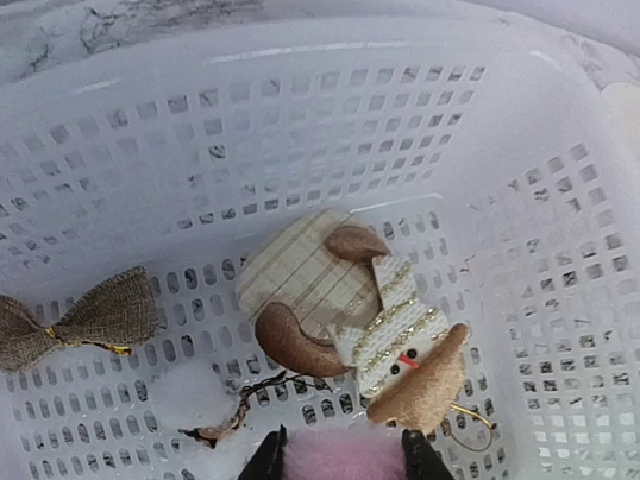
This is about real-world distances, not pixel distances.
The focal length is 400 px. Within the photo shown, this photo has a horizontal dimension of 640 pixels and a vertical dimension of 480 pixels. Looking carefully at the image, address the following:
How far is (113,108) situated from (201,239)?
9.2cm

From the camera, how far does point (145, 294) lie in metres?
0.18

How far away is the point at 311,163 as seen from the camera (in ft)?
0.56

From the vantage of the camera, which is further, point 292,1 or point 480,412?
point 292,1

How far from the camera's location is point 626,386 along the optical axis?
0.13 m

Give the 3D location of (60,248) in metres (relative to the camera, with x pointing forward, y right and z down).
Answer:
(0.162, -0.123, 0.004)

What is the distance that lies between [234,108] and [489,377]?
0.620 ft

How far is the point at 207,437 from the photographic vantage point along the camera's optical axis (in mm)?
140

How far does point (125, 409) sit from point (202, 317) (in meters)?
0.06

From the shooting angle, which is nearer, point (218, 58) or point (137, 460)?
point (218, 58)

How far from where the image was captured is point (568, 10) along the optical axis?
296 millimetres

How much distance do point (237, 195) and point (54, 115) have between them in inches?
3.43

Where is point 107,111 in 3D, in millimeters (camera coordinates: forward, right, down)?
(112, -68, -41)

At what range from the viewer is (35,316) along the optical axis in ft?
0.55

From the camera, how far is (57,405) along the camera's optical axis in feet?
0.53

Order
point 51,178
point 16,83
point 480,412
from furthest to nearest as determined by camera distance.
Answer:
1. point 480,412
2. point 51,178
3. point 16,83

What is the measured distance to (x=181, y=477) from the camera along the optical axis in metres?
0.17

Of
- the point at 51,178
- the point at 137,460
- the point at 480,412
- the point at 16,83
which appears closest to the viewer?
the point at 16,83

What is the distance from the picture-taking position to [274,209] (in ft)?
0.63

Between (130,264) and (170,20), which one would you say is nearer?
(130,264)

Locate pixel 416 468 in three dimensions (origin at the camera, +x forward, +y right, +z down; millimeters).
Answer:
(72, 19, 47)

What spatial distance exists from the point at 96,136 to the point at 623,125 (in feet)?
1.05

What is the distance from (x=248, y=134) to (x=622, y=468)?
227 millimetres
